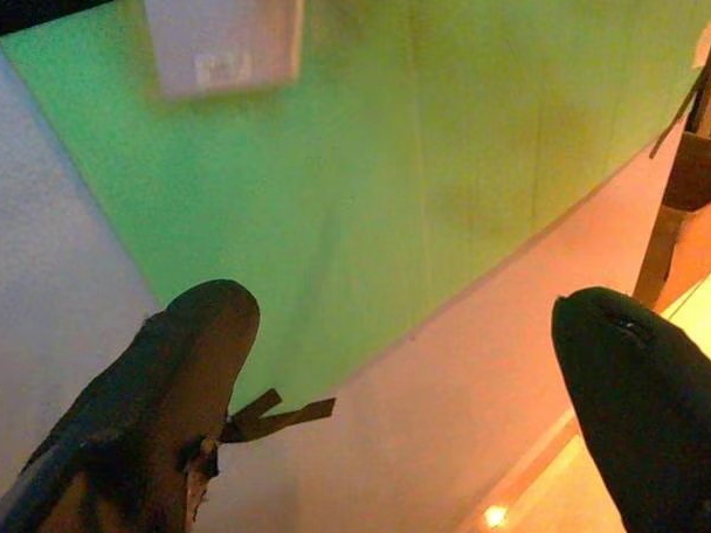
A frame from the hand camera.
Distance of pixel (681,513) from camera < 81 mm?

yes

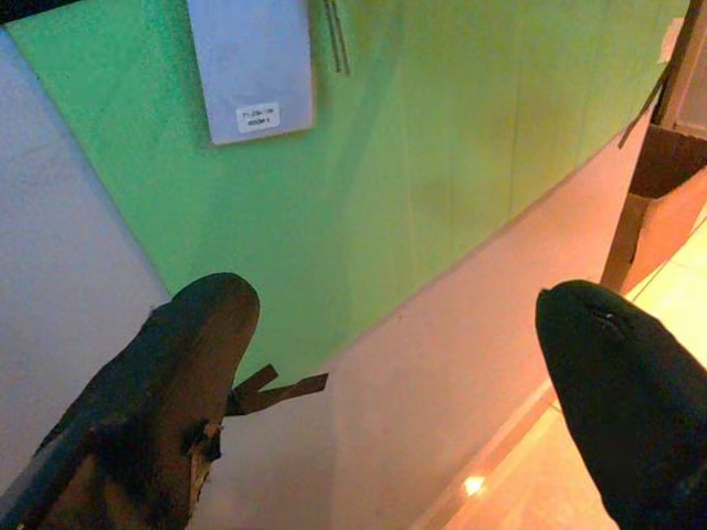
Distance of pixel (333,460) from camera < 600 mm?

yes

